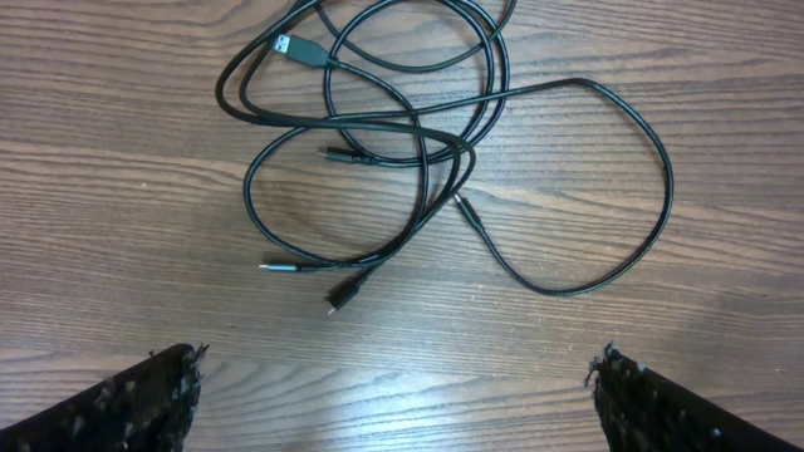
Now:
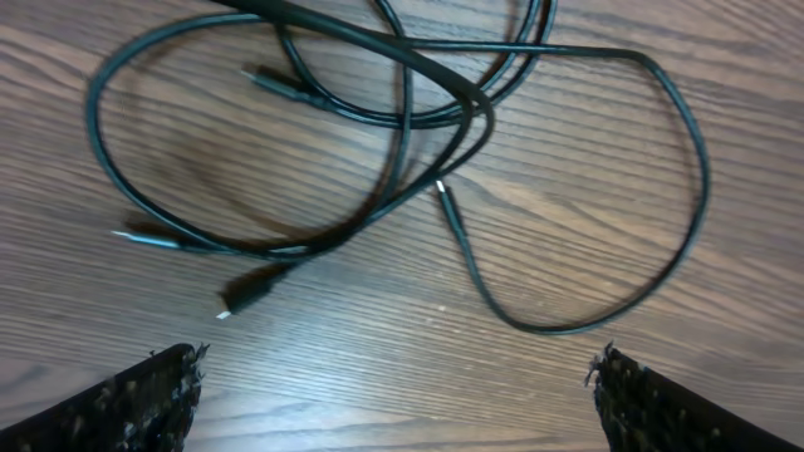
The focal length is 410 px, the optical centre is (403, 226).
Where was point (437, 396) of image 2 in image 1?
[492, 356]
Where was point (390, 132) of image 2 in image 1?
[416, 169]
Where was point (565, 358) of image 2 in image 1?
[591, 313]
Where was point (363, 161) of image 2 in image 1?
[402, 192]
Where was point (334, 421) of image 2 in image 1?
[418, 384]
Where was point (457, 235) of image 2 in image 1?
[479, 230]
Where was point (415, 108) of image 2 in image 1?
[429, 151]
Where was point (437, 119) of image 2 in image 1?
[445, 155]
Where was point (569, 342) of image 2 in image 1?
[590, 299]
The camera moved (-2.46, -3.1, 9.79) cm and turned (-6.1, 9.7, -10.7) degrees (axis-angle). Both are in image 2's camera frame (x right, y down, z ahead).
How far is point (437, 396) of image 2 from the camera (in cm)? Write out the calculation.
In image 1: (492, 356)
Lens distortion: small
Corrected for the turn = (492, 356) rotated by (6.1, -9.7, 10.7) degrees = (400, 315)
Parallax in y = 315 - 396 = -81 px
Pixels from centre = 315 - 226 = 89 px
Depth = (focal length * move down - pixels from centre * move ahead) / parallax = (410 * (-3.1) - 89 * 9.79) / (-81) = (-1271 - 871.31) / (-81) = -2142.31 / (-81) = 26.4 cm
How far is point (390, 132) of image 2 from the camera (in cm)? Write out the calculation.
In image 1: (416, 169)
Lens distortion: small
Corrected for the turn = (416, 169) rotated by (6.1, -9.7, 10.7) degrees = (361, 120)
Parallax in x = 361 - 390 = -29 px
Pixels from centre = 361 - 403 = -42 px
Depth = (focal length * move right - pixels from centre * move ahead) / parallax = (410 * (-2.46) - (-42) * 9.79) / (-29) = (-1008.6 - (-411.18)) / (-29) = -597.42 / (-29) = 20.6 cm
